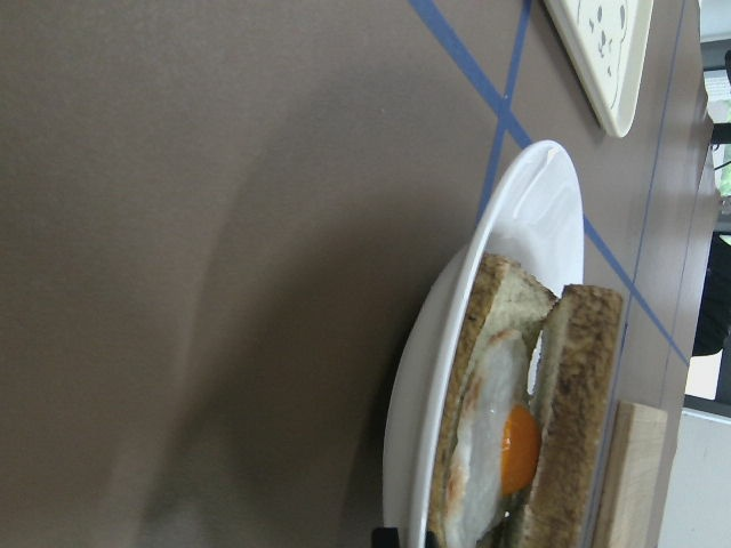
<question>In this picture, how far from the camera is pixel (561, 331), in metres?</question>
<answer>0.19 metres, roughly.</answer>
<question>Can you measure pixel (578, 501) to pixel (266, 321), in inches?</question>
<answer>Best guess: 5 inches.</answer>
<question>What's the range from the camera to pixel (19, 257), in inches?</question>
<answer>Pixel (19, 257) sits about 4 inches away.</answer>
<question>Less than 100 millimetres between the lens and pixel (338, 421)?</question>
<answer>No</answer>
